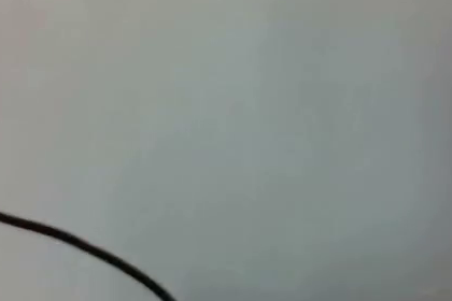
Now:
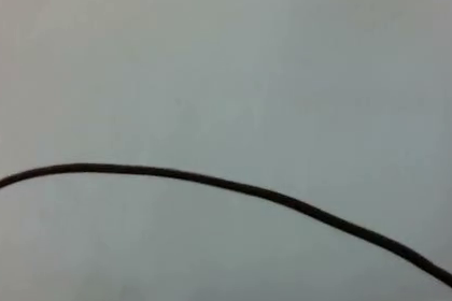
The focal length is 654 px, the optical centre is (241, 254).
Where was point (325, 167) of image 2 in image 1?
[3, 174]
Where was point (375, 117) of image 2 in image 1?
[37, 125]
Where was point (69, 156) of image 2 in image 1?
out of view
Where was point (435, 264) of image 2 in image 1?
[100, 247]
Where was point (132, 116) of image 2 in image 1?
out of view
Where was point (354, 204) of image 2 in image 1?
[30, 204]
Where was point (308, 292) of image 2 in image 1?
[2, 287]
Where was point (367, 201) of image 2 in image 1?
[40, 199]
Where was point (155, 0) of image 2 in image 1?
out of view
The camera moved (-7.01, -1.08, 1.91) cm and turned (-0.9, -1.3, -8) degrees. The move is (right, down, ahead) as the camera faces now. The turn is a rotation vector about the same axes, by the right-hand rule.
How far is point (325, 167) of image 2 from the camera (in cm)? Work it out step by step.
Match in image 1: (3, 174)
Lens distortion: small
With the camera's turn undone = (3, 174) rotated by (0.9, 1.3, 8) degrees = (33, 133)
Disparity in x = 33 - 325 = -292 px
Pixels from centre = 33 - 241 = -208 px
Depth = (focal length * move right - pixels from centre * move ahead) / disparity = (654 * (-7.01) - (-208) * 1.91) / (-292) = (-4584.54 - (-397.28)) / (-292) = -4187.26 / (-292) = 14.3 cm
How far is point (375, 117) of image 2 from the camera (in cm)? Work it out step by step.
Match in image 1: (37, 125)
Lens distortion: small
With the camera's turn undone = (37, 125) rotated by (0.9, 1.3, 8) degrees = (73, 89)
Disparity in x = 73 - 375 = -302 px
Pixels from centre = 73 - 241 = -168 px
Depth = (focal length * move right - pixels from centre * move ahead) / disparity = (654 * (-7.01) - (-168) * 1.91) / (-302) = (-4584.54 - (-320.88)) / (-302) = -4263.66 / (-302) = 14.1 cm
